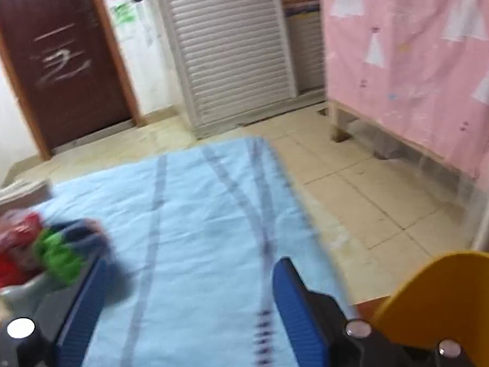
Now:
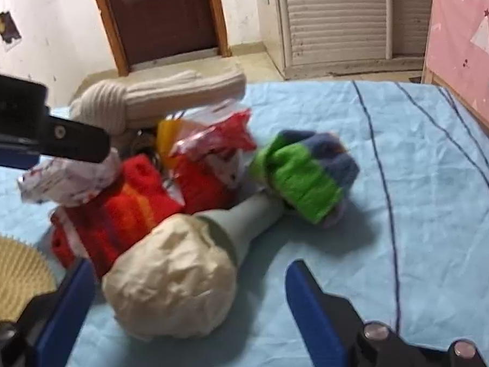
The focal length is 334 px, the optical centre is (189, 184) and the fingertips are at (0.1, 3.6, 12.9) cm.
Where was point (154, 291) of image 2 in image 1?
out of view
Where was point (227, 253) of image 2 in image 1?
[13, 313]
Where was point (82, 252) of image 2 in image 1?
out of view
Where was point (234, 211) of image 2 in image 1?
[26, 285]
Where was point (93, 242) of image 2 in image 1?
out of view
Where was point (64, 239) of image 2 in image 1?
out of view
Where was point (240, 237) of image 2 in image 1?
[20, 301]
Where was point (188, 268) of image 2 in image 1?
out of view
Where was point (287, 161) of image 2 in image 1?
[49, 247]
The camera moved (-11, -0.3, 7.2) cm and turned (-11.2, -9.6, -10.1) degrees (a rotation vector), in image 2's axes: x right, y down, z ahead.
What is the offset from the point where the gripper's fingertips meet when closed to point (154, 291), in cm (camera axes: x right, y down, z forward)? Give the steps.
In image 1: out of view, so can't triangulate
Depth by eye ≈ 12.4 cm
Right of the camera = (x - centre x) × depth / focal length = (154 - 189) × 12.4 / 334 = -1.3 cm
Down from the camera = (y - centre y) × depth / focal length = (291 - 184) × 12.4 / 334 = 4.0 cm
From the fingertips = (right, down, depth) - fingertips = (-1.3, 4.0, 12.4) - (0.1, 3.6, 12.9) = (-1.4, 0.4, -0.5) cm
Would closing now pinch that exact spot? yes
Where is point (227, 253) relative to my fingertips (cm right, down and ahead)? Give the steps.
In image 1: (13, 313)
Lens distortion: too large to triangulate
Depth by eye ≈ 14.5 cm
Right of the camera = (x - centre x) × depth / focal length = (227 - 189) × 14.5 / 334 = 1.6 cm
Down from the camera = (y - centre y) × depth / focal length = (253 - 184) × 14.5 / 334 = 3.0 cm
From the fingertips = (right, down, depth) - fingertips = (1.6, 3.0, 14.5) - (0.1, 3.6, 12.9) = (1.5, -0.6, 1.6) cm
Would closing now pinch that exact spot? no
